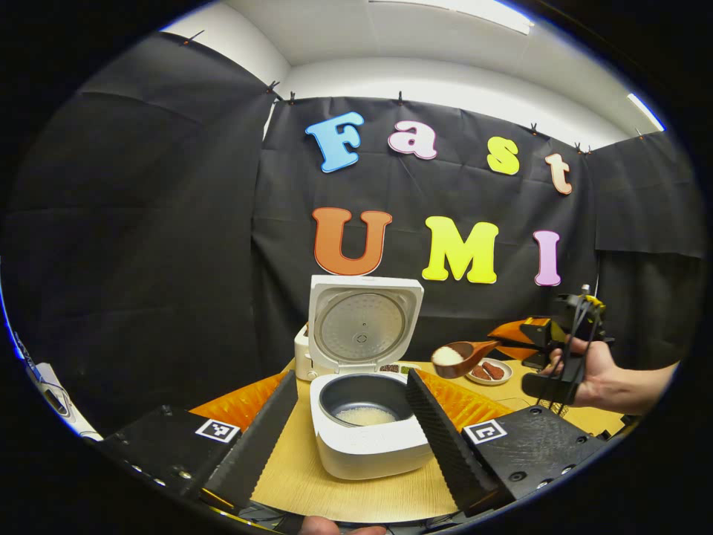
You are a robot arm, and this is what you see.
Q1. From the camera, how far is the point at [368, 232]? [inches] Answer in JSON.
A1. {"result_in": 35.3}

Q2. What's the depth of the point at [445, 280] in this frame? [inches] Answer in JSON.
A2. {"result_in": 35.0}

Q3. So how far away from us is the point at [471, 223] in this picture? [inches] Answer in JSON.
A3. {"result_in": 34.4}

Q4. Between the point at [532, 243] and the point at [420, 140], what's the distance? [inches] Answer in JSON.
A4. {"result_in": 27.9}

Q5. Need depth of the point at [420, 140] from the camera. [inches] Answer in JSON.
A5. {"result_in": 33.7}

Q6. How far away from the viewer does the point at [269, 311] sit? [inches] Answer in JSON.
A6. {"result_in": 35.6}

